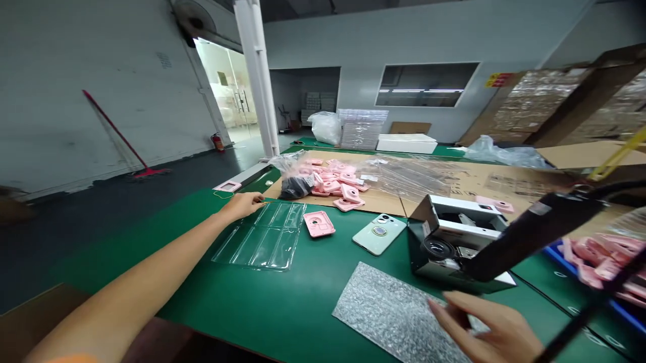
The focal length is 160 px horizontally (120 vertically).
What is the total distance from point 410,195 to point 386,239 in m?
0.28

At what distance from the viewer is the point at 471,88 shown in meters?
3.74

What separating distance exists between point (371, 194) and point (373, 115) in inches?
32.69

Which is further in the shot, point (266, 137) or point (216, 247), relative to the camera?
point (266, 137)

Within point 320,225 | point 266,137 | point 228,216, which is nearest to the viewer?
point 228,216

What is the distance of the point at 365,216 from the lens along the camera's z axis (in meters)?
0.52

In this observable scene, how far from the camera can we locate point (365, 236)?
1.363 ft

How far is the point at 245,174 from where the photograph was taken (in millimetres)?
841

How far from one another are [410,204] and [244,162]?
4.54 m

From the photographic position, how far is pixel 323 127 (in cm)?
134.7

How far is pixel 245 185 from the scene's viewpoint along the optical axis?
2.330ft

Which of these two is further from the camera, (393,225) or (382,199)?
(382,199)

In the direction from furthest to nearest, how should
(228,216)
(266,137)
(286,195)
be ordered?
1. (266,137)
2. (286,195)
3. (228,216)

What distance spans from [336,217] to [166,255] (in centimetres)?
39.9

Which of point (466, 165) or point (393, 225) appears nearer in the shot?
point (393, 225)

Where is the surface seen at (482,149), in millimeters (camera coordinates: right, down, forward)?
(1127, -311, 1061)

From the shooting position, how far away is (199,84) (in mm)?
2600

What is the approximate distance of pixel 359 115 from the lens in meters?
1.06

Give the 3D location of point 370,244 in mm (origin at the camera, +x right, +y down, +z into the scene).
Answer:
(135, 200, 392)

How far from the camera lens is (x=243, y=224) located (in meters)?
0.46

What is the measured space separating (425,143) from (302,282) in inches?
52.77

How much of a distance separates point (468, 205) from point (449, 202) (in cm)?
3.7

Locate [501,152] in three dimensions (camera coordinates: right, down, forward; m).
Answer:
(1.189, -0.270, 1.003)
